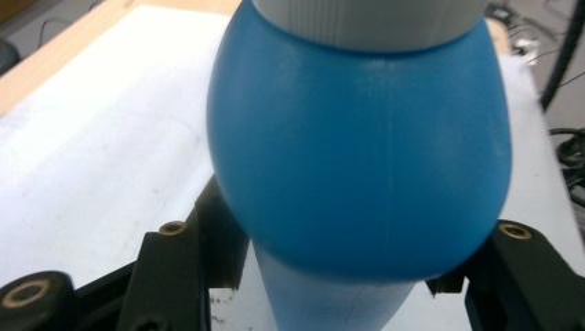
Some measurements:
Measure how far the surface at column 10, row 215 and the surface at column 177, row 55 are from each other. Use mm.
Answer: 221
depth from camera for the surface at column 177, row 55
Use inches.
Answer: 13.7
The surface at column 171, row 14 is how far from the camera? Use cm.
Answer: 40.5
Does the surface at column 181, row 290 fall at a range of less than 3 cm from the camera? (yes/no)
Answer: no
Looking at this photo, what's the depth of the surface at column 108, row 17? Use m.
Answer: 0.411
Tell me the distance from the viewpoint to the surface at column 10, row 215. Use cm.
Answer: 22.6
